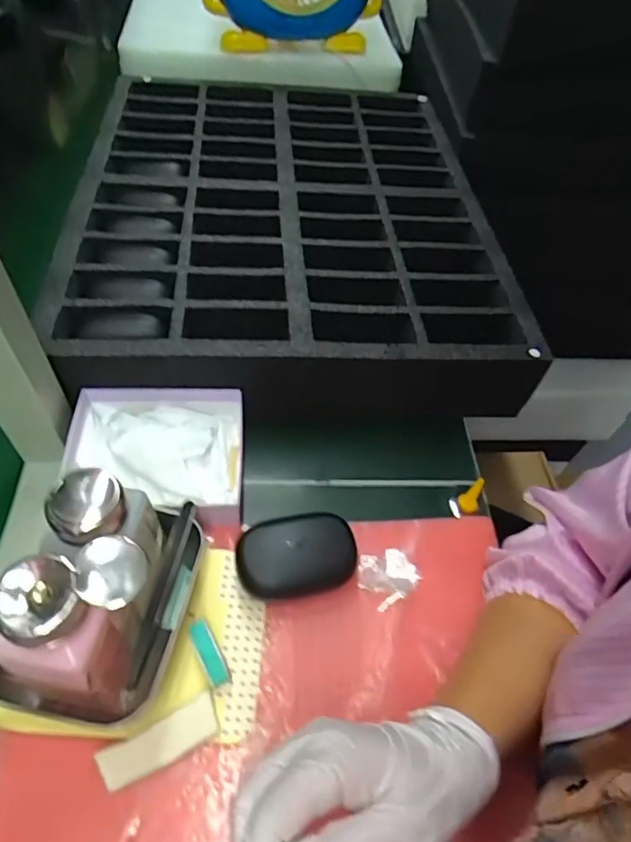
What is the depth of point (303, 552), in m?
0.370
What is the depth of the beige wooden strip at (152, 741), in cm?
32.4
